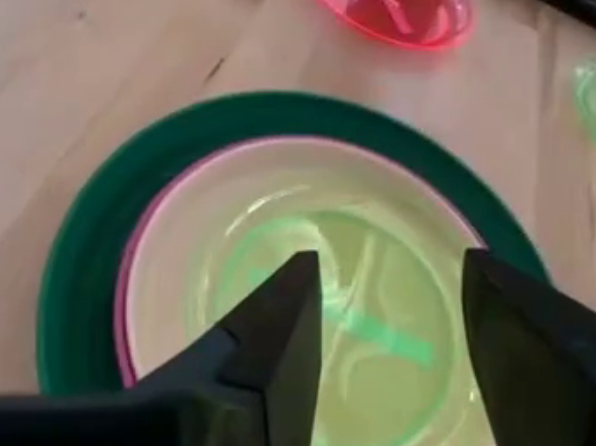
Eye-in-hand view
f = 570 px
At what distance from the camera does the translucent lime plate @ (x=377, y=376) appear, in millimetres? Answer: Somewhere near 269 mm.
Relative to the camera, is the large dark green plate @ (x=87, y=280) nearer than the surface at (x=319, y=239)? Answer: Yes
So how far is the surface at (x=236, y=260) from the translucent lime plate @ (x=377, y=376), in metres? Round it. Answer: Approximately 0.09 m.
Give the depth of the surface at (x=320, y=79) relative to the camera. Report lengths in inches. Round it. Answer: 15 in from the camera.
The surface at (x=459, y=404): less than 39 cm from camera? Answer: Yes
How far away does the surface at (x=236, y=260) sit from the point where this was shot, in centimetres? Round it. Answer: That's 27 cm.
